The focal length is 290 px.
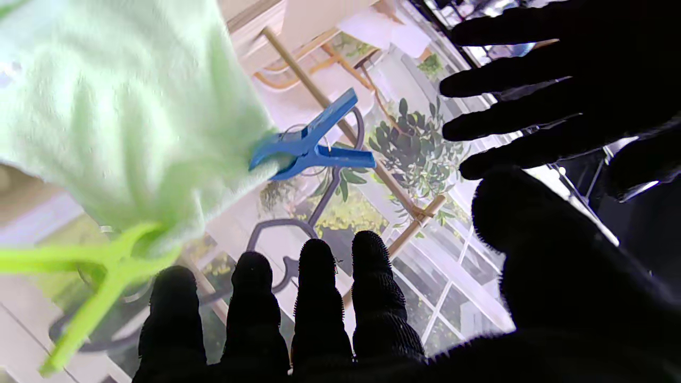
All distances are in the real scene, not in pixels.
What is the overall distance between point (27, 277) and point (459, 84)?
57.9 centimetres

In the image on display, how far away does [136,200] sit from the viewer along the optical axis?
297mm

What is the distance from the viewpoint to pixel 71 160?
267mm

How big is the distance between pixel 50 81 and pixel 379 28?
0.711 metres

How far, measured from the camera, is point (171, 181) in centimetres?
30.6

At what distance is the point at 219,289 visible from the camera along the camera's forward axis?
0.473 m

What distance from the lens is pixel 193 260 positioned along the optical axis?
473 mm

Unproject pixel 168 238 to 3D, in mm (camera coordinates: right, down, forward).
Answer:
(-154, 43, 278)

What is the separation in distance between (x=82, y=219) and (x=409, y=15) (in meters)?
0.883

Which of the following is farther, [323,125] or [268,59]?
[268,59]

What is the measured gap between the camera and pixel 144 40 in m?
0.249

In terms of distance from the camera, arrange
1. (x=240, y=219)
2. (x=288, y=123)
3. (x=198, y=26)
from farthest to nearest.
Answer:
(x=288, y=123) > (x=240, y=219) > (x=198, y=26)

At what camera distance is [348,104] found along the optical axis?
0.988ft

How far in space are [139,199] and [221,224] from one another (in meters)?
0.217

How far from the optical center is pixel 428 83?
2.550ft

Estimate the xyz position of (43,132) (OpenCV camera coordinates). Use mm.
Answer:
(-242, -51, 242)

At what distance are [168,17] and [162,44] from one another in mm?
24

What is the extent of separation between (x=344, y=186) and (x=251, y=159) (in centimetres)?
32.0

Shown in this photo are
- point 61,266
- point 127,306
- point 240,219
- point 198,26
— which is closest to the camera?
point 61,266

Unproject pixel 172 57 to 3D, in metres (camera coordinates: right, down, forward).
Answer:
(-0.149, -0.129, 0.274)

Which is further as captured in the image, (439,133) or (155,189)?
(439,133)

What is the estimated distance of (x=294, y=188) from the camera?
0.586 metres

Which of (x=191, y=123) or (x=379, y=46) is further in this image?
(x=379, y=46)
